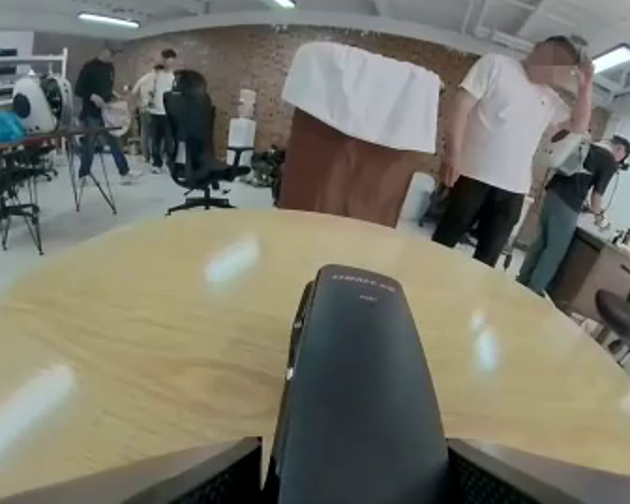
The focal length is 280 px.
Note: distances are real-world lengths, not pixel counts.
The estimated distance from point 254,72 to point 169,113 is 289 centimeters.
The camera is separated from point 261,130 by 442 centimeters.
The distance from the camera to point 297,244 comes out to 34 centimeters.
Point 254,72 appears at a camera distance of 419 centimeters.
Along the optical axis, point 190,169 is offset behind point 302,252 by 171 centimeters.
